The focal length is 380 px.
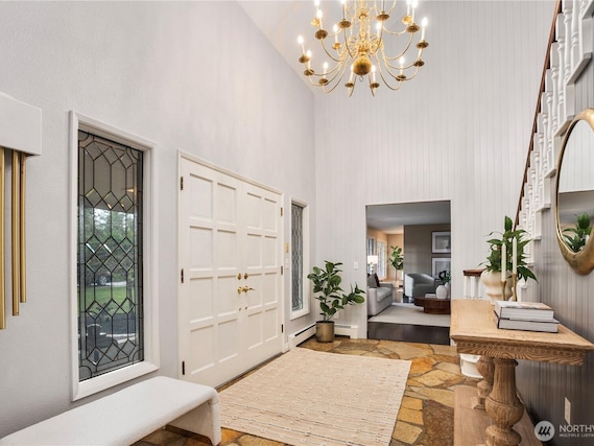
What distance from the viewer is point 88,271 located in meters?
2.41

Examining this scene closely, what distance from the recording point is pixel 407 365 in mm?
4259

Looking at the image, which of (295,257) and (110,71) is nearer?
(110,71)

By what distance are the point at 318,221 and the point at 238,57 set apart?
2.86 meters

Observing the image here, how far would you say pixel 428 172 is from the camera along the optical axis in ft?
17.9

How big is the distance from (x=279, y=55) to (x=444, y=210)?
5087 mm

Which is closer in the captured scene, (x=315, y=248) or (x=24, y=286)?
(x=24, y=286)

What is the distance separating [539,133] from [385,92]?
3501 millimetres

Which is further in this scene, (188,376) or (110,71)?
(188,376)

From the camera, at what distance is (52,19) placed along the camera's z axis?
2.16 metres

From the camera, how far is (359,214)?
5880 mm

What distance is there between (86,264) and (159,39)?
70.1 inches

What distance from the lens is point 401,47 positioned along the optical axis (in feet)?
19.0

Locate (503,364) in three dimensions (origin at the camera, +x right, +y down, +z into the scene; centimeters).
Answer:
(97, 66, 180)

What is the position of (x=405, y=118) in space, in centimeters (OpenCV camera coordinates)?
(160, -153, 563)

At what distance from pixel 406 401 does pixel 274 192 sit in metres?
2.76

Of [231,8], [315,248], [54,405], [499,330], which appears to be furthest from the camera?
[315,248]

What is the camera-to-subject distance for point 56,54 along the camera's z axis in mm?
2180

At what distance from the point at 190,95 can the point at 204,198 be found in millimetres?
905

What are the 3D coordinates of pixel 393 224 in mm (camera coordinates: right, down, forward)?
(2924, 32, 11652)

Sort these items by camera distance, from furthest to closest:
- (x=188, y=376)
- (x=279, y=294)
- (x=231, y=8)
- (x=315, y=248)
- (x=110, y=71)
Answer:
(x=315, y=248), (x=279, y=294), (x=231, y=8), (x=188, y=376), (x=110, y=71)

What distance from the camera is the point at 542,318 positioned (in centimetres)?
171

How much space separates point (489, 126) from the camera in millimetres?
5152
